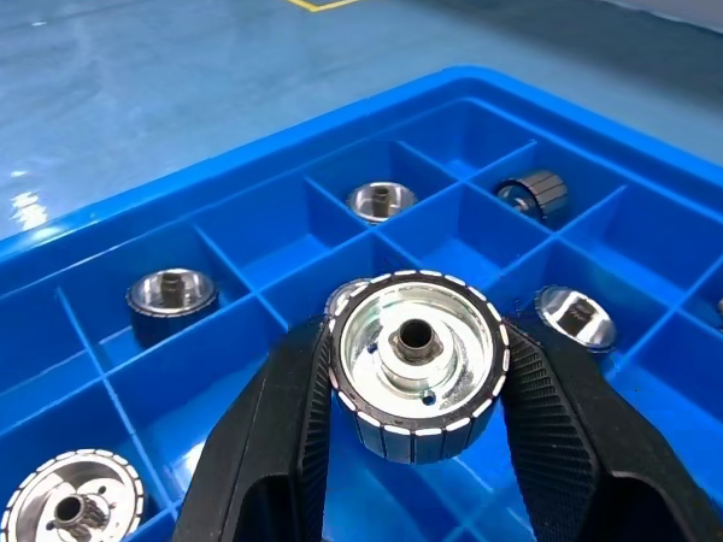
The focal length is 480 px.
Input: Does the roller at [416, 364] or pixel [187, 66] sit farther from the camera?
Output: pixel [187, 66]
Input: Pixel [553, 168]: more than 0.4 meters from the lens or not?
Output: no
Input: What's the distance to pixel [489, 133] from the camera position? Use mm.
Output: 261 millimeters
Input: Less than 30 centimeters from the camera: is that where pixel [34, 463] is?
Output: yes
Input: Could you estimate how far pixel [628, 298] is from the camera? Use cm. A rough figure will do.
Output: 19 centimeters
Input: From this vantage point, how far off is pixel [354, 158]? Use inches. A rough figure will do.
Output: 9 inches
